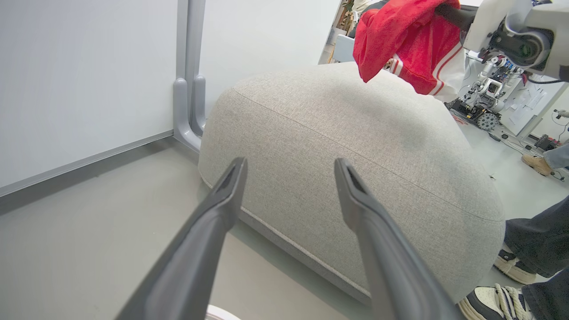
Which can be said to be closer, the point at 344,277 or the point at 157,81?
the point at 344,277

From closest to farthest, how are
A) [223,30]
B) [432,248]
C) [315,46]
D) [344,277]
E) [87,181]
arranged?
[432,248]
[344,277]
[87,181]
[223,30]
[315,46]

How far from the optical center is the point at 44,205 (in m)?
0.43

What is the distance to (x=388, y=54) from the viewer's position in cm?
34.2

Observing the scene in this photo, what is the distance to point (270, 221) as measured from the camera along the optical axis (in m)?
0.42

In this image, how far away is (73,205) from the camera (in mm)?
451

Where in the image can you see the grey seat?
(355, 169)

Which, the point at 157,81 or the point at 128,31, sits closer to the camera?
the point at 128,31

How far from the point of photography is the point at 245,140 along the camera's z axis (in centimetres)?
38.1

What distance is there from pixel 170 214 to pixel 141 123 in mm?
248

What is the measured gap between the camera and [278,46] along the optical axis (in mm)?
922

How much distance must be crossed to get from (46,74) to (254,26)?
57.7 centimetres

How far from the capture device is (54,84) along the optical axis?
365 millimetres

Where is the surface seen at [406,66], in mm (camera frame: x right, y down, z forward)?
(195, -137, 338)

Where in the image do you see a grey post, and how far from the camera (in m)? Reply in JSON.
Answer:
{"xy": [189, 102], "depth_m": 0.658}

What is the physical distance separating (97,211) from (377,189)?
22.19 inches

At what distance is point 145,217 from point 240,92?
35.5cm

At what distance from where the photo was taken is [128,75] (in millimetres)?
470

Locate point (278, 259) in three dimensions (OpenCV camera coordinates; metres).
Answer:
(-0.010, 0.247, 0.497)
